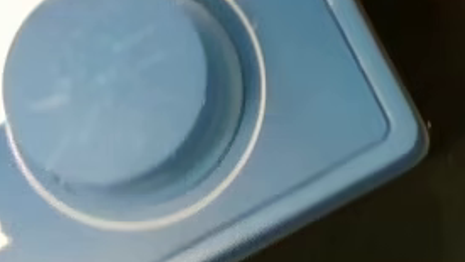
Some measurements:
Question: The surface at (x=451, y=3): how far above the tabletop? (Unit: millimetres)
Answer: 0 mm

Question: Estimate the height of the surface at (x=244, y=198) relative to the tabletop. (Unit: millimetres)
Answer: 27 mm

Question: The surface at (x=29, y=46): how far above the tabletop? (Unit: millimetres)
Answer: 49 mm

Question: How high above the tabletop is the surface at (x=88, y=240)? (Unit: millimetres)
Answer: 28 mm

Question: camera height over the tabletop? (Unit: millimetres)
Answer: 158 mm

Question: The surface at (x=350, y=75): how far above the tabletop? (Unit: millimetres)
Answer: 31 mm

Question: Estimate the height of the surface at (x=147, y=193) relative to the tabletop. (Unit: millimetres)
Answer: 33 mm

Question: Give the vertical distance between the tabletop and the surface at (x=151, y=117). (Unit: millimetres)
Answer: 44 mm

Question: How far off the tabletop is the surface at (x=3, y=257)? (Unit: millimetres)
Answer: 30 mm

